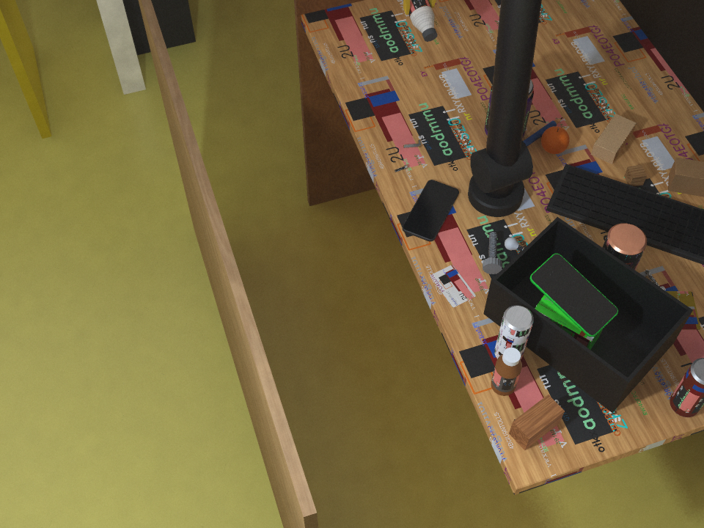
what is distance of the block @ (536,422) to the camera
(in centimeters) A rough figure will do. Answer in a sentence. Seen from the camera, the block @ (536,422) lies at a depth of 160 cm.
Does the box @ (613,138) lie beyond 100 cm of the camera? Yep.
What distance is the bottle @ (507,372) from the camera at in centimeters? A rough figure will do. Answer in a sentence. From where the picture was taken, the bottle @ (507,372) is about 162 cm away.
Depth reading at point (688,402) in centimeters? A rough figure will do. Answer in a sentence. The range from the camera to point (688,402) is 161 cm.
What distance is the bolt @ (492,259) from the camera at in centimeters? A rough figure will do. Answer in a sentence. From where the picture was taken, the bolt @ (492,259) is about 181 cm away.
